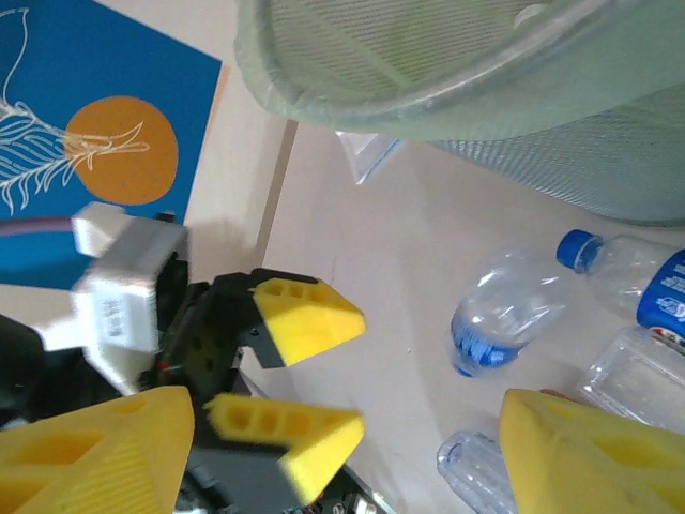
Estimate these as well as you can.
In this image, the depth of the point at <656, 228> is roughly 0.294 m.
The distance between the lens and the point at <639, 392> is 0.251 m.
The estimated depth of the point at <645, 292> from the camera is 0.257 m.
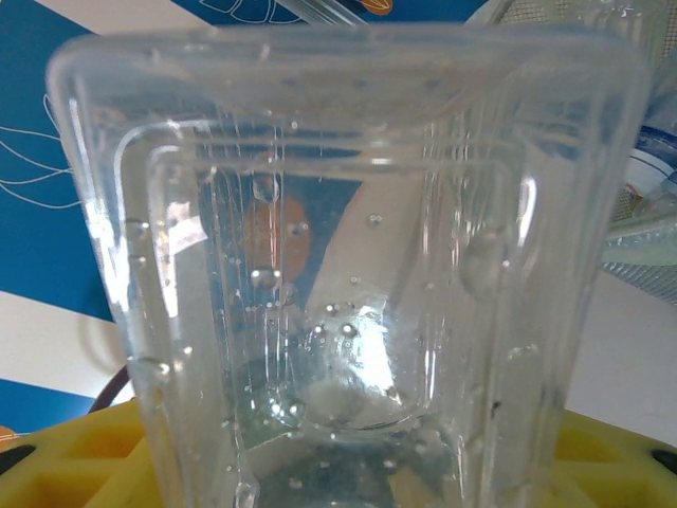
In this image, the depth of the point at <32, 201> is roughly 0.593 m.
The distance between the lens and the point at <599, 305> is 0.448 m.
The estimated depth of the point at <660, 380> from the camera is 0.375 m.
